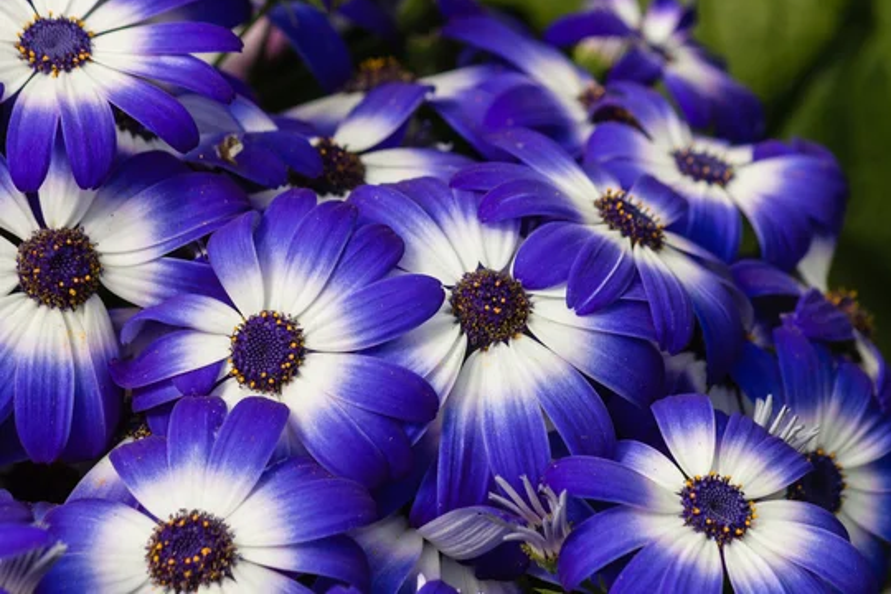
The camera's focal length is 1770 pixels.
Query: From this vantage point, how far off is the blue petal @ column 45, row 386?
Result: 26.3 centimeters
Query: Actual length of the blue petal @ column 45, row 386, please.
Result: 2.2 centimeters
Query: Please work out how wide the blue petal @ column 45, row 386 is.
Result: 0.9 centimeters
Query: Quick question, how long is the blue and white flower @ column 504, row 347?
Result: 4.9 centimeters
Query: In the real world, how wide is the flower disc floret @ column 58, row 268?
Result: 1.3 centimeters
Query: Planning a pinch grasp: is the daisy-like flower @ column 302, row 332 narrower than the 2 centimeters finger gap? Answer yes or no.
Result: no
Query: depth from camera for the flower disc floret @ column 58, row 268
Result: 27.1 centimeters
